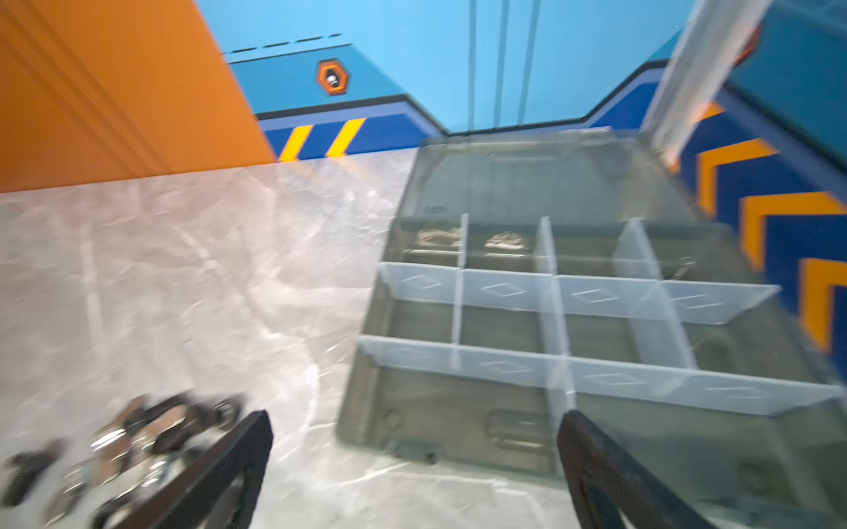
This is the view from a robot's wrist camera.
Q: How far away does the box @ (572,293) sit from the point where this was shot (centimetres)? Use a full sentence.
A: In camera coordinates, the box @ (572,293) has a depth of 24 cm.
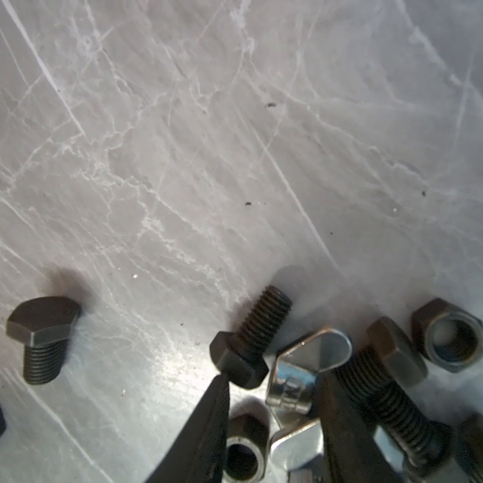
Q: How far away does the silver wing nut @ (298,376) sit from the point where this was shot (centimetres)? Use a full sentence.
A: In camera coordinates, the silver wing nut @ (298,376) has a depth of 10 cm.
